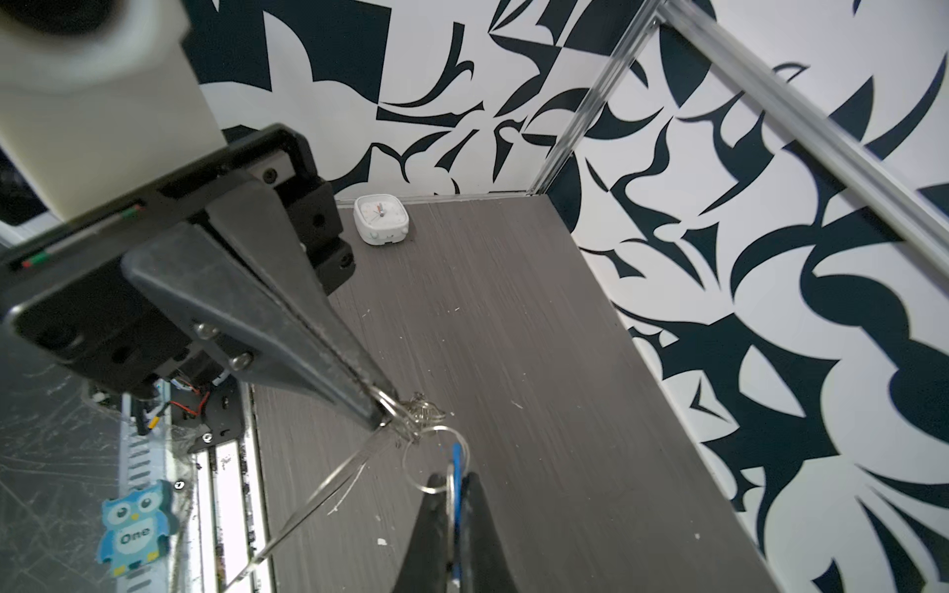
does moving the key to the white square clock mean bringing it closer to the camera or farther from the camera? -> farther
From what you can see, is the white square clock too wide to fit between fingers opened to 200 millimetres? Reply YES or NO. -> NO
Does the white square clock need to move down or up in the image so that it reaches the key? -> down
